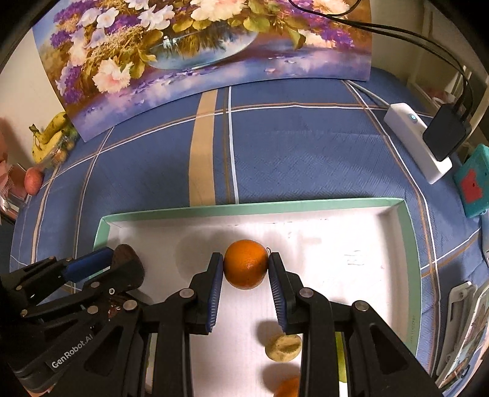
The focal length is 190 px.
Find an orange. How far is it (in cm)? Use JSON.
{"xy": [245, 258], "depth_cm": 11.5}
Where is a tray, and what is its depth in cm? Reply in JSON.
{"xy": [352, 250], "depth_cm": 13.6}
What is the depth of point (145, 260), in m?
0.160
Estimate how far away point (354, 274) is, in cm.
12.8
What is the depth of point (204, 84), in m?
0.243
